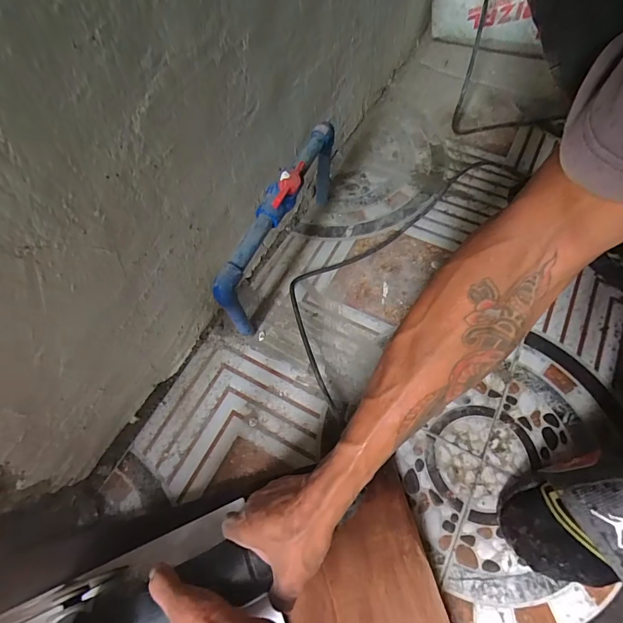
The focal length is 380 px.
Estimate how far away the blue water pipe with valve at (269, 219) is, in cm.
50.3
